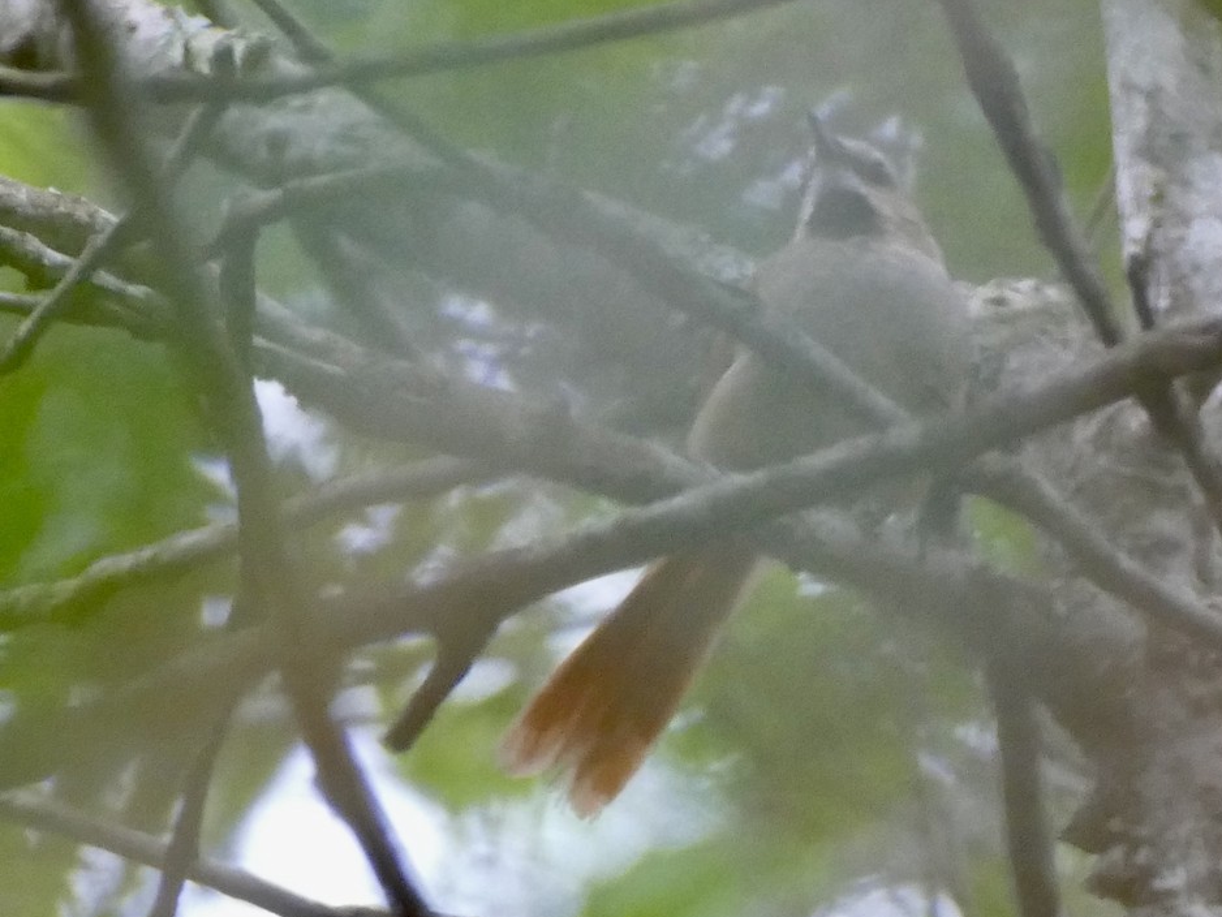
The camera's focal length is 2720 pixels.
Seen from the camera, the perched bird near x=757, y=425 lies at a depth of 53.5 centimeters.
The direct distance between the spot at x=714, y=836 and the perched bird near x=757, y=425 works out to 8.0 centimeters.
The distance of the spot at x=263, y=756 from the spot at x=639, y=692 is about 8.4 centimeters.
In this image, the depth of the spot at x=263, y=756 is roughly 47.1 centimeters.
